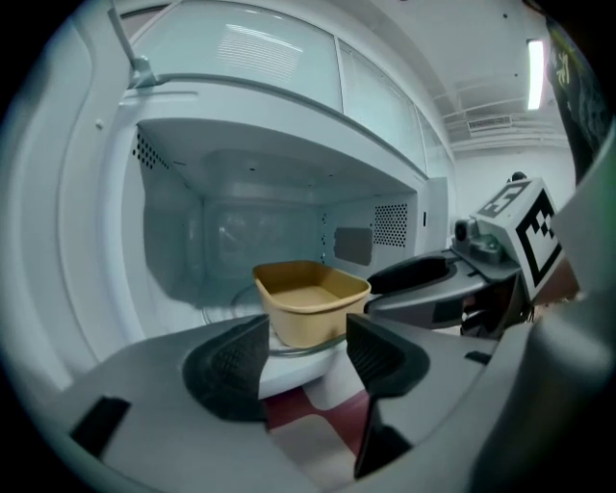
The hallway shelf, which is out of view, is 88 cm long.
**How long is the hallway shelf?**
88 cm

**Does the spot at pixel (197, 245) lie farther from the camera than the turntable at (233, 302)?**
Yes.

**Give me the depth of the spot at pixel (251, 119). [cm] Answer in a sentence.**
The range from the camera to the spot at pixel (251, 119) is 6.7 cm.

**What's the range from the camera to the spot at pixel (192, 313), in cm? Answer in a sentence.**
Relative to the camera, the spot at pixel (192, 313) sits at a depth of 15.0 cm.

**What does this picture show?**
A gripper's jaws reach toward a yellowish open container inside an open white microwave, with another gripper carrying a black-and-white marker on the right.

